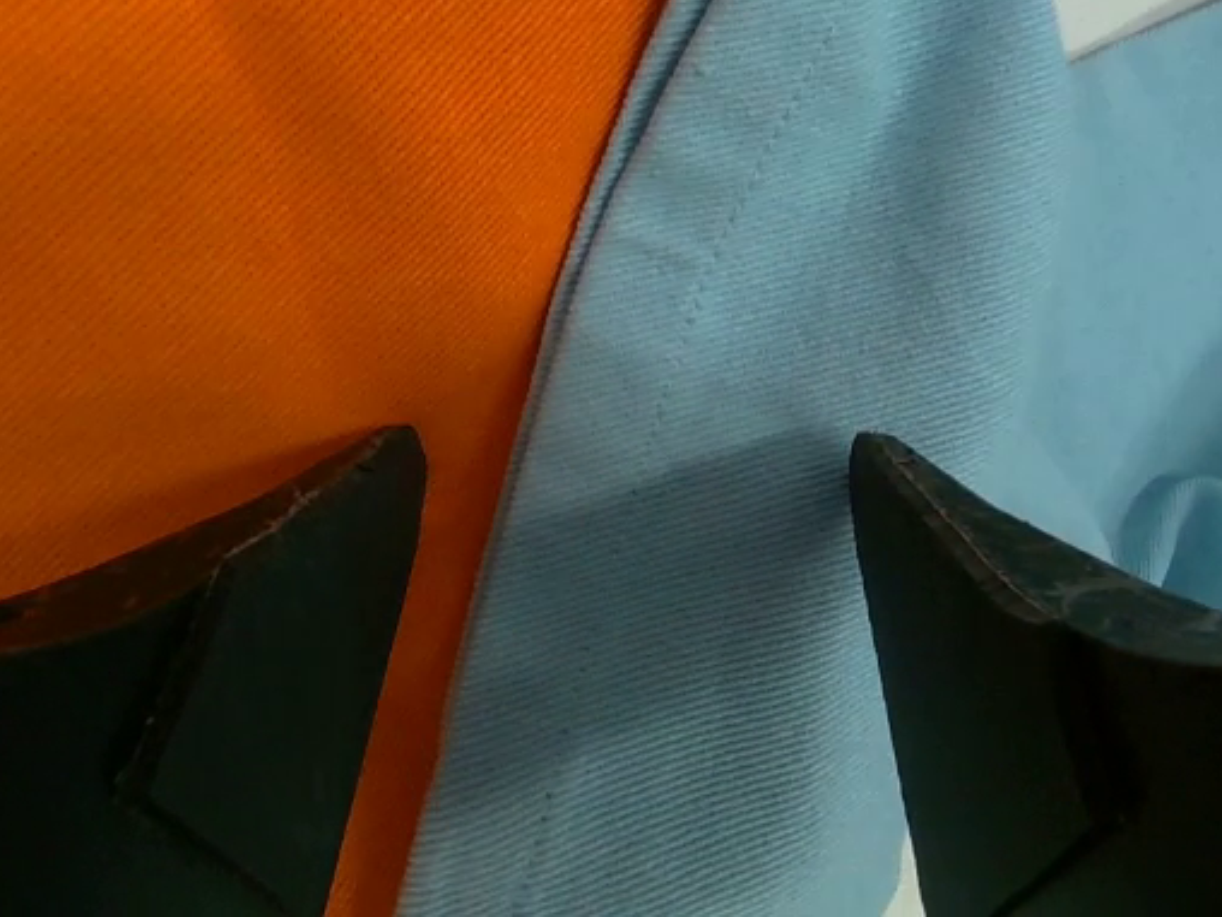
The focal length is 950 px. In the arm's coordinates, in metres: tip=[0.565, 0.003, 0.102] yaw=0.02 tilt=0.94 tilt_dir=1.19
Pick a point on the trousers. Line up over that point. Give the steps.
Trousers: pixel (831, 364)
Going straight down, the gripper lands at: (633, 454)
Gap right in the picture ≈ 0.032 m
Gap up in the picture ≈ 0.013 m
Picture right, in the arm's axes = (cos(yaw), sin(yaw)) = (cos(0.02), sin(0.02)) = (1.000, 0.020)
Picture up, in the arm's axes = (-sin(yaw), cos(yaw)) = (-0.020, 1.000)
Move = gap right * picture right + gap up * picture up = 0.032 * (1.000, 0.020) + 0.013 * (-0.020, 1.000) = (0.032, 0.014) m
Target = tip + move = (0.565, 0.003) + (0.032, 0.014) = (0.597, 0.017) m
Length of the move = sqrt(0.032^2 + 0.014^2) = 0.035 m
Lined up already (within 0.02 m)? 0.035 >= 0.02, so no
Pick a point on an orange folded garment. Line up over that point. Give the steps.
Orange folded garment: pixel (229, 123)
Going straight down, the gripper lands at: (633, 454)
Gap right in the picture ≈ -0.057 m
Gap up in the picture ≈ 0.046 m
Picture right, in the arm's axes = (cos(yaw), sin(yaw)) = (cos(0.02), sin(0.02)) = (1.000, 0.020)
Picture up, in the arm's axes = (-sin(yaw), cos(yaw)) = (-0.020, 1.000)
Move = gap right * picture right + gap up * picture up = -0.057 * (1.000, 0.020) + 0.046 * (-0.020, 1.000) = (-0.058, 0.045) m
Target = tip + move = (0.565, 0.003) + (-0.058, 0.045) = (0.507, 0.048) m
Length of the move = sqrt((-0.058)^2 + 0.045^2) = 0.073 m
Lined up already (within 0.02 m)? 0.073 >= 0.02, so no
